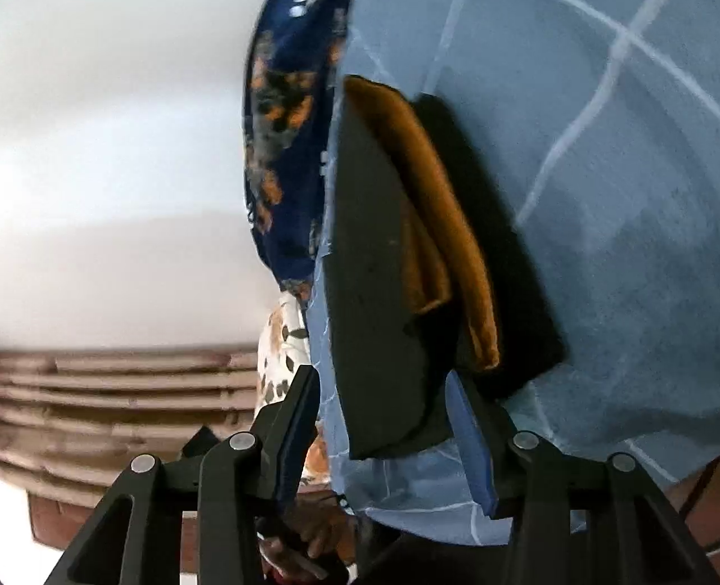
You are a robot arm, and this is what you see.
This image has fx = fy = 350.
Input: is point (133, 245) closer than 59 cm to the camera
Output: no
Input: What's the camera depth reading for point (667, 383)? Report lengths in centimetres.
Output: 6.6 cm
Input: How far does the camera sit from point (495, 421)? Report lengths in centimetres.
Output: 8.5 cm
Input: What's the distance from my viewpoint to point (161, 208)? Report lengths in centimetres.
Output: 80.7 cm
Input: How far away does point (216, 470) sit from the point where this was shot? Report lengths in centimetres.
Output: 6.7 cm
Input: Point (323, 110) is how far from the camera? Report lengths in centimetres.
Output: 49.4 cm
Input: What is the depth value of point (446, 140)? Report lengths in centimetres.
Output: 18.1 cm
